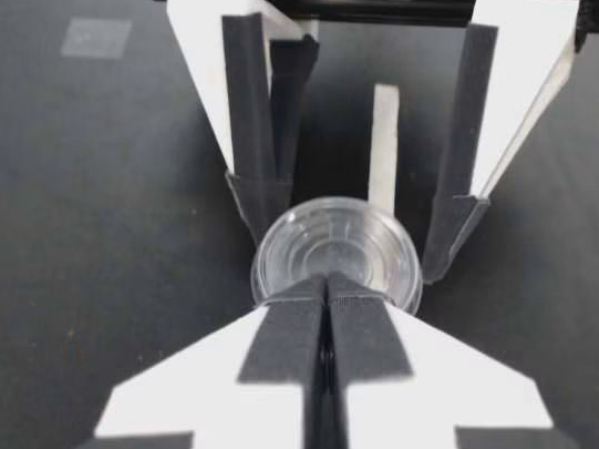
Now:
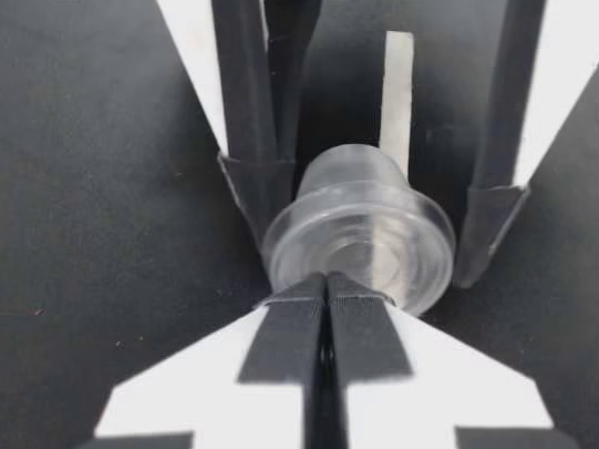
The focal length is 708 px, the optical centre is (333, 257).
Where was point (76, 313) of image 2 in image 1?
[103, 332]
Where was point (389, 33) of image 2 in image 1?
[377, 87]
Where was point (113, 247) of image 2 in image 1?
[135, 275]
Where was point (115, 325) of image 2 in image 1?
[137, 343]
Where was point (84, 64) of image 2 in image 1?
[109, 116]
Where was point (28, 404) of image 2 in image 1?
[61, 411]
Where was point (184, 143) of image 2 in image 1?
[197, 184]
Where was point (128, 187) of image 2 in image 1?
[149, 223]
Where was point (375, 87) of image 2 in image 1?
[365, 134]
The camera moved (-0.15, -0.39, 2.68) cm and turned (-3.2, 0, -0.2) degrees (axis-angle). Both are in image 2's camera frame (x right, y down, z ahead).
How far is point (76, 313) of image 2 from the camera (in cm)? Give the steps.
Same point in image 1: (103, 332)
Lens distortion: small
With the camera's turn undone = (103, 332) rotated by (3.2, 0, 0.2) degrees = (104, 291)
Shift in x = 104 − 76 = 28 px
Pixels from centre = 104 − 333 = -229 px
Depth = (focal length × move right − pixels from centre × move ahead) ÷ shift = (708 × (-0.15) − (-229) × 2.68) ÷ 28 = (-106.2 − (-613.72)) ÷ 28 = 507.52 ÷ 28 = 18.1 cm
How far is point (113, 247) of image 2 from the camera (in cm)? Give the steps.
Same point in image 1: (135, 275)
Lens distortion: small
With the camera's turn undone = (135, 275) rotated by (3.2, 0, 0.2) degrees = (135, 235)
Shift in x = 135 − 113 = 22 px
Pixels from centre = 135 − 333 = -198 px
Depth = (focal length × move right − pixels from centre × move ahead) ÷ shift = (708 × (-0.15) − (-198) × 2.68) ÷ 22 = (-106.2 − (-530.64)) ÷ 22 = 424.44 ÷ 22 = 19.3 cm
